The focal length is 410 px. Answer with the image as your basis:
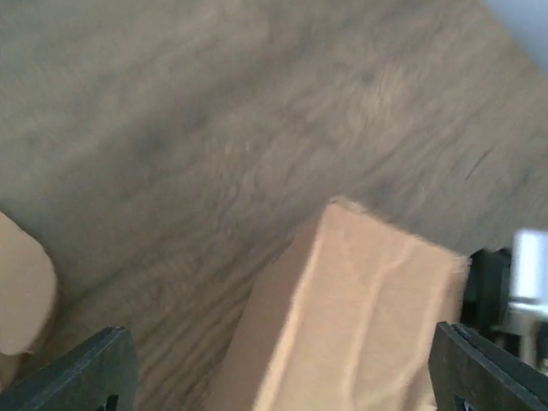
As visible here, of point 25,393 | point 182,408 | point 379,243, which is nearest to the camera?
point 25,393

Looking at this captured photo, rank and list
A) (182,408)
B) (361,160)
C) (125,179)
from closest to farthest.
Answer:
1. (182,408)
2. (125,179)
3. (361,160)

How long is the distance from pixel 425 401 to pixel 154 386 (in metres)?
0.207

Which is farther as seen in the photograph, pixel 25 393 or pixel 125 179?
pixel 125 179

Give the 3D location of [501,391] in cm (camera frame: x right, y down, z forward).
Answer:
(3.7, 3.0, 6.5)

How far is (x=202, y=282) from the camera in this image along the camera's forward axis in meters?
0.317

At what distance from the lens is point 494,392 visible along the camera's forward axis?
6.7 centimetres

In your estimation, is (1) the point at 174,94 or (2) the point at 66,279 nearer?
(2) the point at 66,279

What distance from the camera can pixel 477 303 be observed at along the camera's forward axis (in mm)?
229

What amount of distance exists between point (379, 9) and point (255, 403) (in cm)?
45.6

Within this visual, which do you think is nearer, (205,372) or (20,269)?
(20,269)

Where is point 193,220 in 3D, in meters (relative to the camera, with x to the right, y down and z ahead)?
(-0.064, 0.012, 0.328)

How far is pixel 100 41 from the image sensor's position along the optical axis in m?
0.342

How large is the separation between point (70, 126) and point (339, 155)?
9.12 inches

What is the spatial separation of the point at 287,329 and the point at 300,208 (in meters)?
0.223

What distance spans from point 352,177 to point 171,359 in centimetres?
22.2

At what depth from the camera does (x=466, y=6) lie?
0.521 m

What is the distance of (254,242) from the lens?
34.0 centimetres

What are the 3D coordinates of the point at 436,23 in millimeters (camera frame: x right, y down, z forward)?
(198, -222, 491)

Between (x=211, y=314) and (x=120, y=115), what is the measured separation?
173 mm

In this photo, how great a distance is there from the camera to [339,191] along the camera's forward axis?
381 mm

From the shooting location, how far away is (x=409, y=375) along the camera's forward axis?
146mm

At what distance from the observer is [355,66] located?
1.406ft
